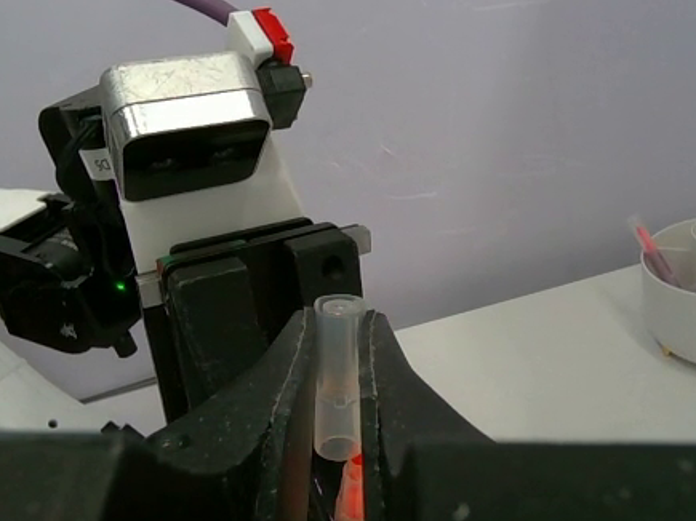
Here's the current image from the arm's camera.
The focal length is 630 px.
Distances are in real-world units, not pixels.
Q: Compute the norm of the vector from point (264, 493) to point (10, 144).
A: 70 cm
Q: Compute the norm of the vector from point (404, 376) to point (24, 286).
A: 26 cm
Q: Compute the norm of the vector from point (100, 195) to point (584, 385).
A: 49 cm
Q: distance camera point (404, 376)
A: 10 cm
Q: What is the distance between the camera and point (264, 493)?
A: 7 cm
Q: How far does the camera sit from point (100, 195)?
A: 27 cm
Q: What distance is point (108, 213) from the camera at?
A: 28 cm
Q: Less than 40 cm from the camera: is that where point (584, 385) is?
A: no
